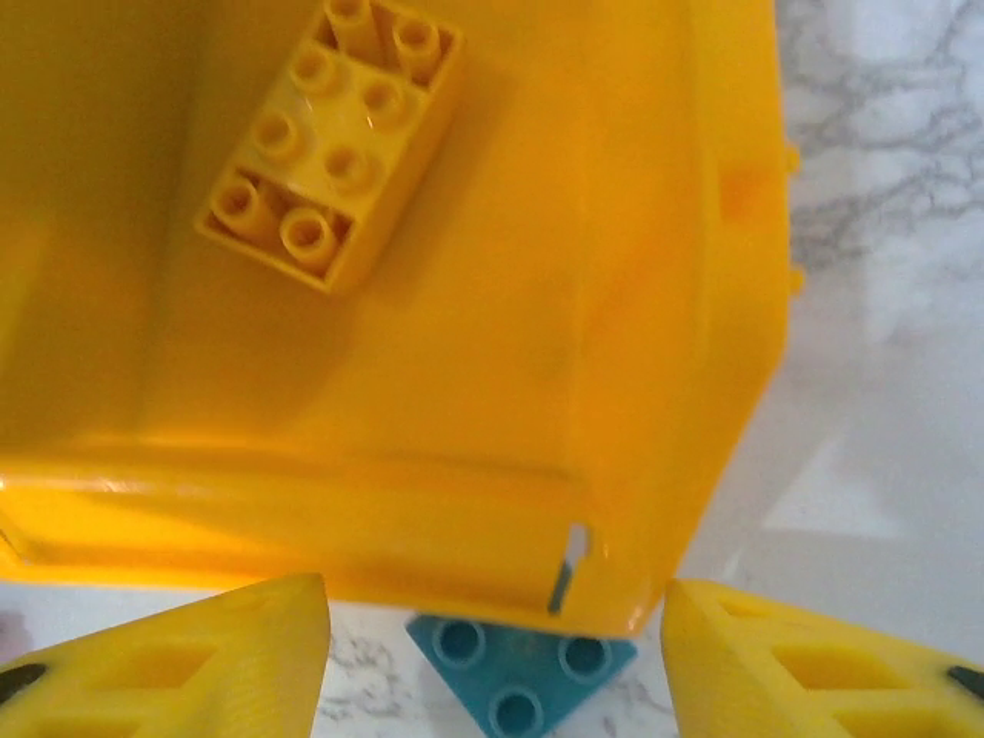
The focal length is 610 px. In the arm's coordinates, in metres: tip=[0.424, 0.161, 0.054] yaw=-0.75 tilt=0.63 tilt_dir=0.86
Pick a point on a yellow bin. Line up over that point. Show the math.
Yellow bin: pixel (489, 434)
Where the gripper would land: (496, 604)
Gap right in the image ≈ -0.002 m
Gap up in the image ≈ 0.031 m
Image right, in the arm's axes = (cos(yaw), sin(yaw)) = (cos(-0.75), sin(-0.75)) = (0.732, -0.682)
Image up, in the arm's axes = (-sin(yaw), cos(yaw)) = (0.682, 0.732)
Move = gap right × image right + gap up × image up = -0.002 × (0.732, -0.682) + 0.031 × (0.682, 0.732) = (0.020, 0.024) m
Goal = tip + move = (0.424, 0.161) + (0.020, 0.024) = (0.444, 0.185) m
Length of the move = √(0.020² + 0.024²) = 0.031 m
Lined up before the move (within 0.02 m)? 0.031 ≥ 0.02, so no
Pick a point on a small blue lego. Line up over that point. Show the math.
Small blue lego: pixel (520, 680)
Where the gripper would land: (496, 604)
Gap right in the image ≈ 0.004 m
Gap up in the image ≈ -0.018 m
Image right, in the arm's axes = (cos(yaw), sin(yaw)) = (cos(-0.75), sin(-0.75)) = (0.732, -0.682)
Image up, in the arm's axes = (-sin(yaw), cos(yaw)) = (0.682, 0.732)
Move = gap right × image right + gap up × image up = 0.004 × (0.732, -0.682) + (-0.018) × (0.682, 0.732) = (-0.009, -0.016) m
Goal = tip + move = (0.424, 0.161) + (-0.009, -0.016) = (0.415, 0.145) m
Length of the move = √((-0.009)² + (-0.016)²) = 0.018 m
Lined up before the move (within 0.02 m)? 0.018 < 0.02, so yes
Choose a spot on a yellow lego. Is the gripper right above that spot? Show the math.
Yellow lego: pixel (312, 192)
Where the gripper would land: (496, 604)
Gap right in the image ≈ -0.039 m
Gap up in the image ≈ 0.079 m
Image right, in the arm's axes = (cos(yaw), sin(yaw)) = (cos(-0.75), sin(-0.75)) = (0.732, -0.682)
Image up, in the arm's axes = (-sin(yaw), cos(yaw)) = (0.682, 0.732)
Move = gap right × image right + gap up × image up = -0.039 × (0.732, -0.682) + 0.079 × (0.682, 0.732) = (0.025, 0.084) m
Goal = tip + move = (0.424, 0.161) + (0.025, 0.084) = (0.449, 0.245) m
Length of the move = √(0.025² + 0.084²) = 0.088 m
Lined up (within 0.02 m)? 0.088 ≥ 0.02, so no
